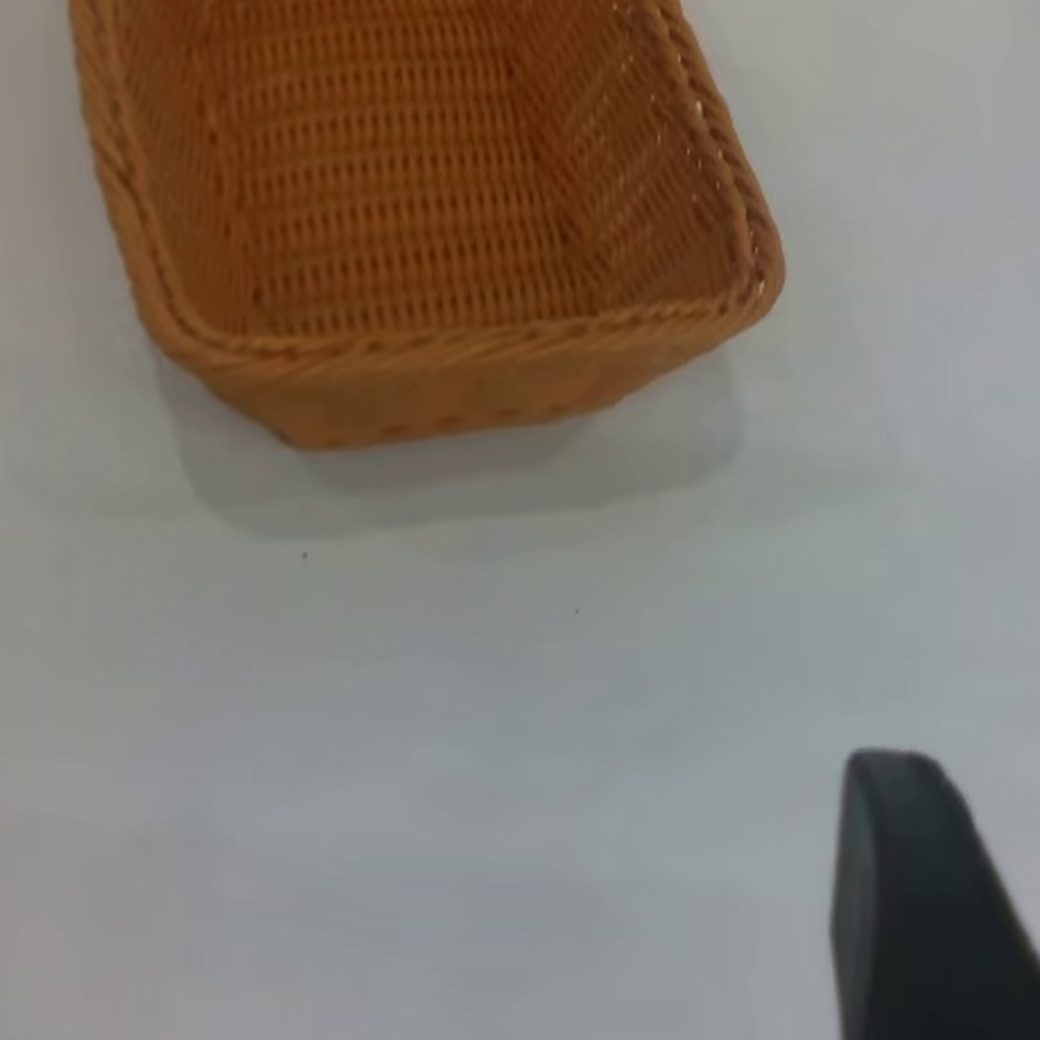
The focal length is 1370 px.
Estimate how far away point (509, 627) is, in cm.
45.2
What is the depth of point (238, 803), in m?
0.413
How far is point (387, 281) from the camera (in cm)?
50.2
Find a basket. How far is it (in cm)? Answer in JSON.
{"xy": [430, 193], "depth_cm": 52.4}
